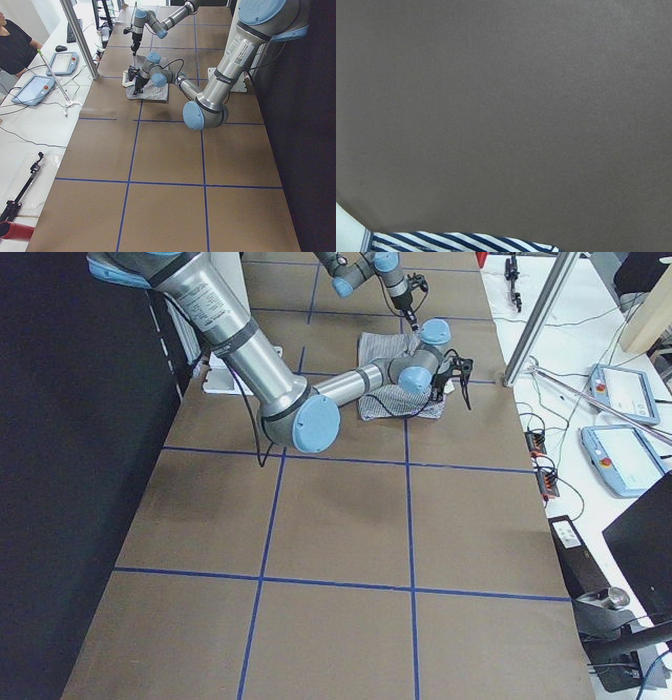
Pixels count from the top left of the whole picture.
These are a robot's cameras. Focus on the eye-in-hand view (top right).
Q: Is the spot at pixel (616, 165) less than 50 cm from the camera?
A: Yes.
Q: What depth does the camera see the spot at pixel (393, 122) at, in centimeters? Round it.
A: About 26 cm.
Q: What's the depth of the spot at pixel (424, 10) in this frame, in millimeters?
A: Somewhere near 270 mm.
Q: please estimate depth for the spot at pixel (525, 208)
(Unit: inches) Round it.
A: I'd estimate 9 in.
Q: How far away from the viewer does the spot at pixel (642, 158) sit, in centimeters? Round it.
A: Around 23 cm.
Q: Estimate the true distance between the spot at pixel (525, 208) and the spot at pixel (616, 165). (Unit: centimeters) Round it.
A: 6 cm
